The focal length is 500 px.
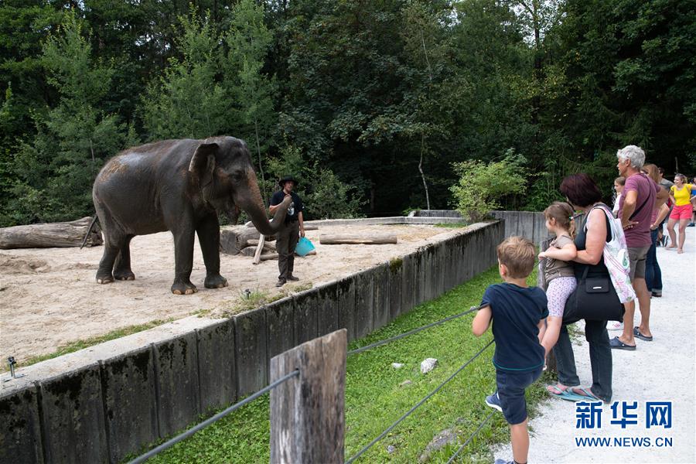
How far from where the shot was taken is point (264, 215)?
6.27 meters

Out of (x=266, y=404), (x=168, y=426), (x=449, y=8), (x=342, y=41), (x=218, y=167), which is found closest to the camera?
(x=168, y=426)

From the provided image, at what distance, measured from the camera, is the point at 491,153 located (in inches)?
839

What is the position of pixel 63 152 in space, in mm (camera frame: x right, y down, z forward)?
(-10774, -3005, 18969)

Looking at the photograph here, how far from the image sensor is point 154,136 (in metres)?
21.0

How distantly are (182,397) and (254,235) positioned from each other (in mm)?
5775

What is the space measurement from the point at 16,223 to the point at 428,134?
15.6 meters

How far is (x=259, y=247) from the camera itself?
902 cm

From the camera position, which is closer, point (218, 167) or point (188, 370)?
point (188, 370)

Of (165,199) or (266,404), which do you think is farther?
(165,199)

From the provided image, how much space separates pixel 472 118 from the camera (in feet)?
74.9

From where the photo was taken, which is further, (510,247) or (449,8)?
(449,8)

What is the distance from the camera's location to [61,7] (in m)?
22.9

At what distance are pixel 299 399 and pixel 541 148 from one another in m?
20.6

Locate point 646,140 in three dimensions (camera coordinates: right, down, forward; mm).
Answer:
(10259, -3154, 17219)

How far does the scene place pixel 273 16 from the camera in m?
24.5

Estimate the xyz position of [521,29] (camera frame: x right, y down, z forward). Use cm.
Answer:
(932, -1086, 2688)

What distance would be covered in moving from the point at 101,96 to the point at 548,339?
21867mm

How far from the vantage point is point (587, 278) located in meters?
3.48

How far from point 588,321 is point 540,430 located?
0.86 m

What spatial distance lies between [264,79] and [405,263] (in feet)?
54.1

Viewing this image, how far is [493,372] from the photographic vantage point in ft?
14.0

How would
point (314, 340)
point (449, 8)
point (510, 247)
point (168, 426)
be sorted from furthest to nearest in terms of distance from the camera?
point (449, 8)
point (168, 426)
point (510, 247)
point (314, 340)
